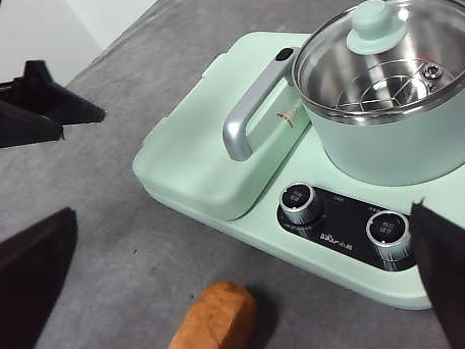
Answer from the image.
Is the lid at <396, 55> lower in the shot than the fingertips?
No

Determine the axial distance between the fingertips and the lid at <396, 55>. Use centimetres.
26.5 cm

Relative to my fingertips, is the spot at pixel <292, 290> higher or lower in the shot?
Lower

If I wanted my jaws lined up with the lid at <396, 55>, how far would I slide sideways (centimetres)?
Right: 12.6 cm

